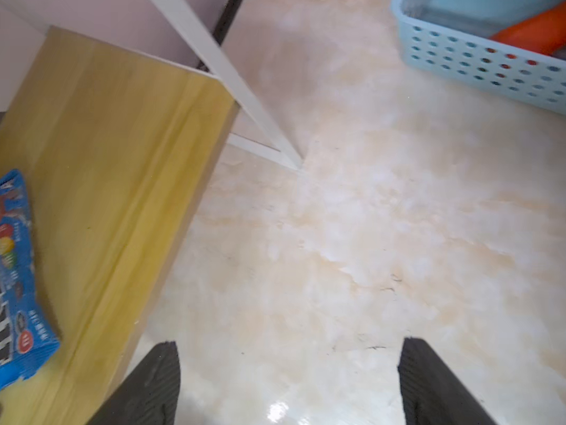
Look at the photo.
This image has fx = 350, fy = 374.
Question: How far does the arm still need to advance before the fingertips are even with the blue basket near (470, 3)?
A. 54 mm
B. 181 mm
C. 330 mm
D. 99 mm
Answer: C

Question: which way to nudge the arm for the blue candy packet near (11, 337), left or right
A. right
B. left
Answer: B

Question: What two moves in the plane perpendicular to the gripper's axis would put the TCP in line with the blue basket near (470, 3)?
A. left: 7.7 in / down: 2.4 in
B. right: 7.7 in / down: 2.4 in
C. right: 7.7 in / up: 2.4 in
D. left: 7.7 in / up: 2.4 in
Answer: C

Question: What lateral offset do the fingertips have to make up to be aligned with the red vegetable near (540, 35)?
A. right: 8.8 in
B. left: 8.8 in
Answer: A

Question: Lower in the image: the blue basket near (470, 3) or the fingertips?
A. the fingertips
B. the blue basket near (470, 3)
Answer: A

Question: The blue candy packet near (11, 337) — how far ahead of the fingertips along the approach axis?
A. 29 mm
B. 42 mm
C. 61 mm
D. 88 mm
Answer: D

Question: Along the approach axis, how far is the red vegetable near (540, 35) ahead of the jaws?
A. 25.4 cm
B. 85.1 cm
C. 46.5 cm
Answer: A

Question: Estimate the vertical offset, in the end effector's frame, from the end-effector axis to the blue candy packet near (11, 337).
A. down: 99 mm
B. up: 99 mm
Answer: A

